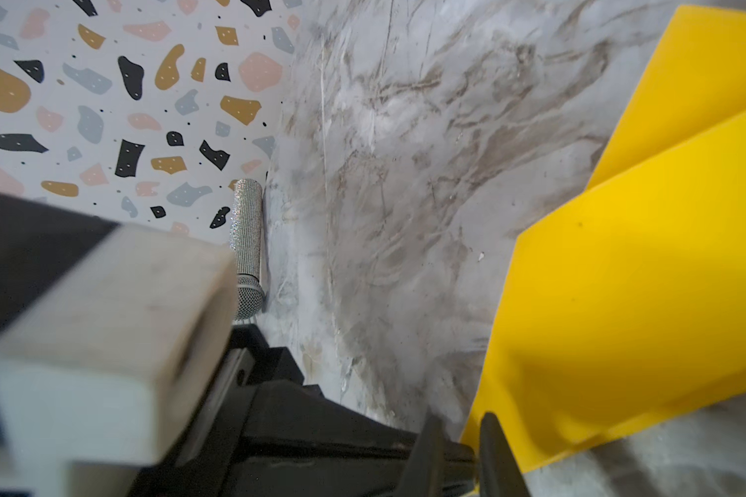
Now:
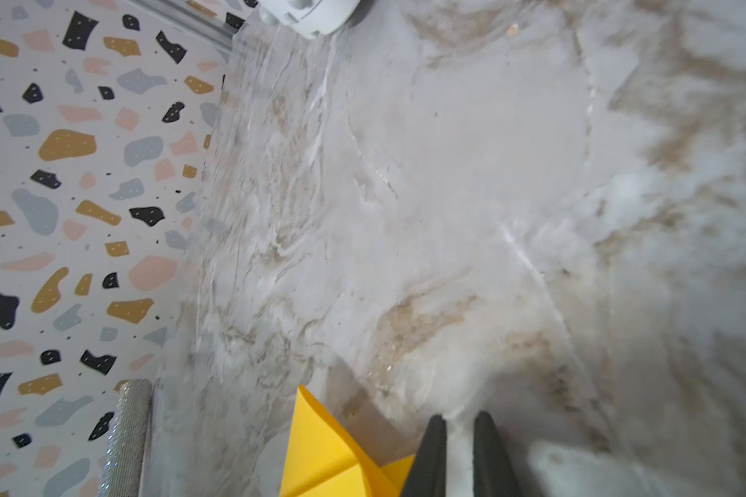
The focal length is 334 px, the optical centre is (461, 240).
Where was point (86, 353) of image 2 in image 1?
[204, 143]
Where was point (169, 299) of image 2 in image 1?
[275, 106]
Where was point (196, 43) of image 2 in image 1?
out of view
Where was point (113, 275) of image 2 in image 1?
[224, 66]
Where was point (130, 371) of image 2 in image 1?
[242, 172]
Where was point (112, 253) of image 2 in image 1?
[223, 39]
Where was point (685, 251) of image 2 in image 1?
out of view
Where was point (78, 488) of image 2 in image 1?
hidden
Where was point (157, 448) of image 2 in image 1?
[277, 237]
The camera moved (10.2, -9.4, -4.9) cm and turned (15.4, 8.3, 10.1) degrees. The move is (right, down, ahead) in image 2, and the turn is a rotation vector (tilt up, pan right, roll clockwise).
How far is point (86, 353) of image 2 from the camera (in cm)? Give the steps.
Match in image 1: (204, 143)
Lens distortion: small, but non-square pixels can throw off triangulation
Depth by eye ≈ 52.7 cm
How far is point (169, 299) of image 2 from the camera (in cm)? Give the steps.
Match in image 1: (275, 106)
Lens distortion: small, but non-square pixels can throw off triangulation
Depth by eye ≈ 59.0 cm
